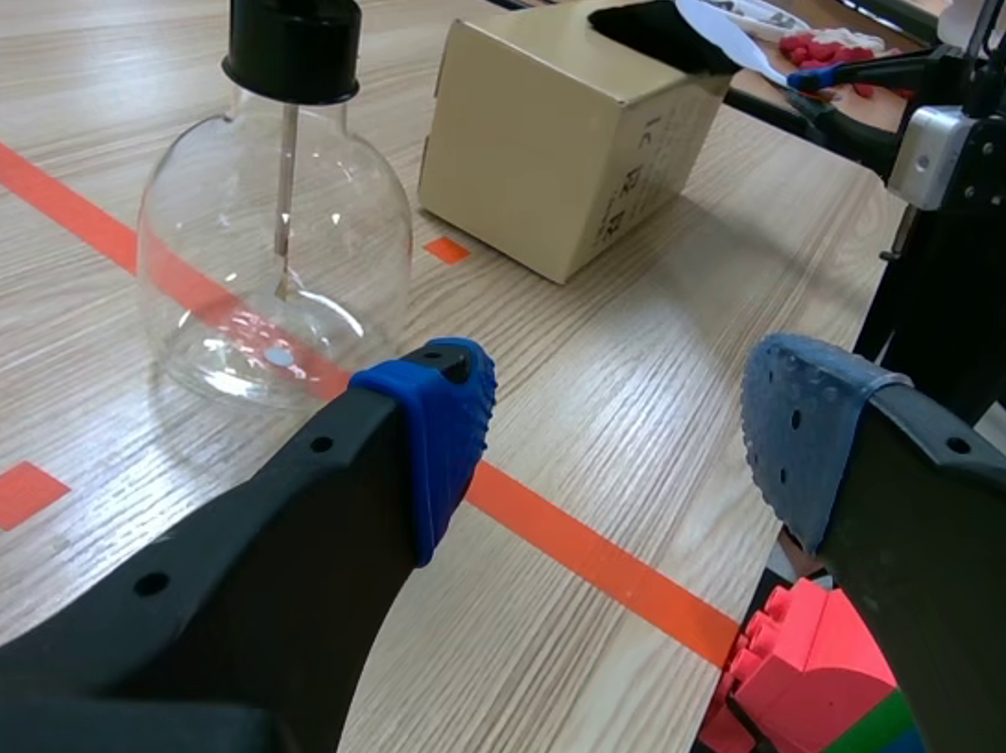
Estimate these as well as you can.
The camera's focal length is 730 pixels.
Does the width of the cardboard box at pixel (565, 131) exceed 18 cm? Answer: nope
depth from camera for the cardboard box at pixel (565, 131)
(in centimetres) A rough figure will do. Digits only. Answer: 34
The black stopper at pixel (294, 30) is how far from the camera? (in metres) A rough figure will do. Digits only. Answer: 0.20
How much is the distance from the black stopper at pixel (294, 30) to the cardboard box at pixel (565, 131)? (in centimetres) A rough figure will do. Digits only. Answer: 16
